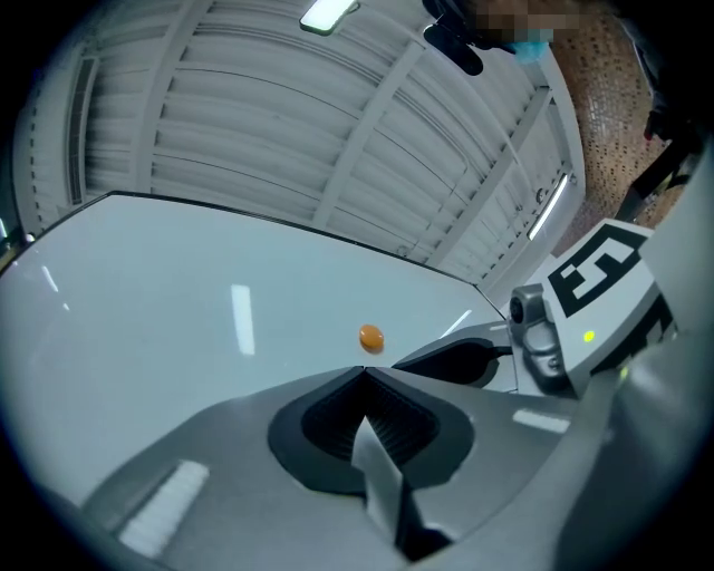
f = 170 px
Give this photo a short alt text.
Gripper at a glossy white surface
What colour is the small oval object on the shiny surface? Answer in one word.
Orange
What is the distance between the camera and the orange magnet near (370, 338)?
Estimated at 17.8 cm.
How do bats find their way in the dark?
Many bats make high-pitched sounds and listen for the echoes.
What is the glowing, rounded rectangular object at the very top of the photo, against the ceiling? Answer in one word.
Light
